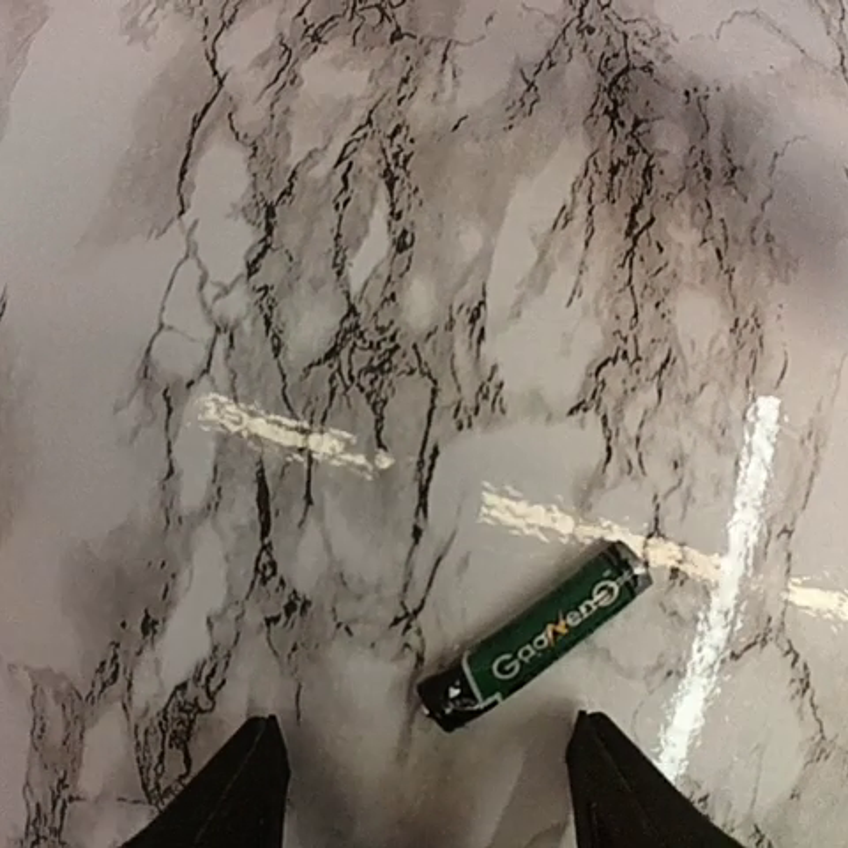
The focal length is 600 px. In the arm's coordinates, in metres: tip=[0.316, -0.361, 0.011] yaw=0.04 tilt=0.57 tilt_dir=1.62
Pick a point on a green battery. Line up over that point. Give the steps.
Green battery: pixel (506, 661)
Going straight down, the gripper lands at: (427, 740)
Error right in the picture ≈ 0.013 m
Error up in the picture ≈ 0.016 m
Picture right, in the arm's axes = (cos(yaw), sin(yaw)) = (cos(0.04), sin(0.04)) = (0.999, 0.040)
Picture up, in the arm's axes = (-sin(yaw), cos(yaw)) = (-0.040, 0.999)
Move = error right · picture right + error up · picture up = 0.013 · (0.999, 0.040) + 0.016 · (-0.040, 0.999) = (0.012, 0.017) m
New position = tip + move = (0.316, -0.361) + (0.012, 0.017) = (0.328, -0.344) m
Distance to move = √(0.012² + 0.017²) = 0.021 m
Lined up already (within 0.02 m)? 0.021 ≥ 0.02, so no
